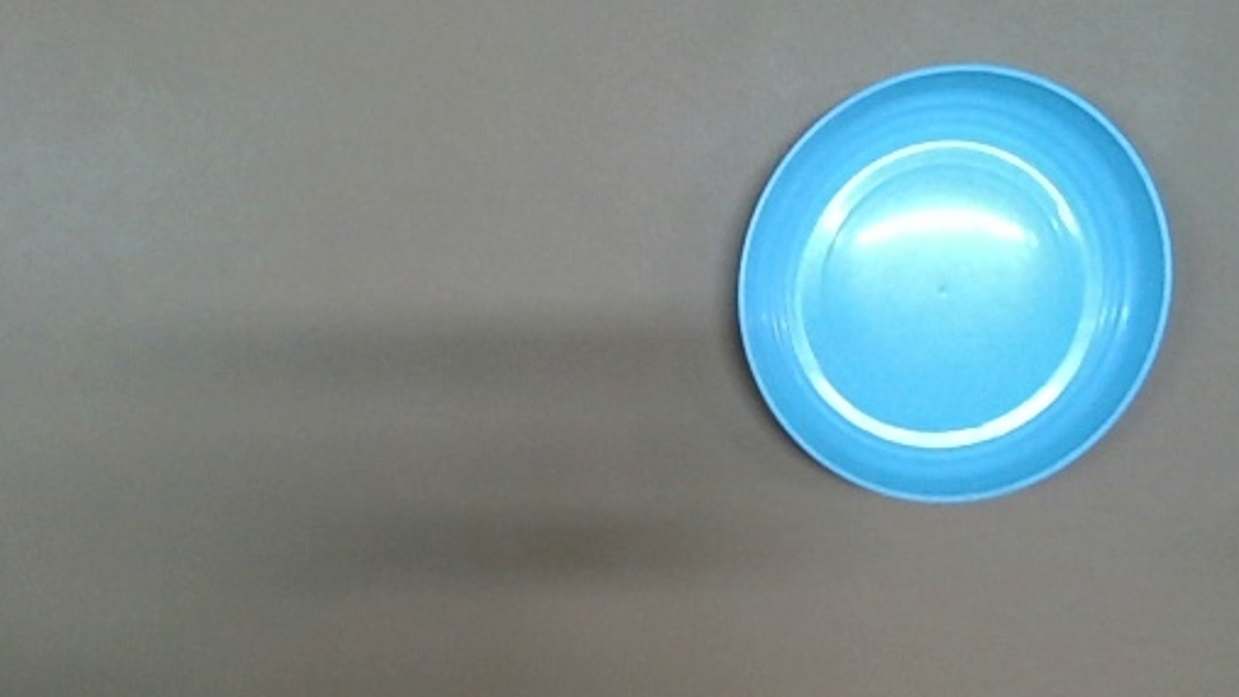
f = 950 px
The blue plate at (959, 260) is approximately 195 mm in width.
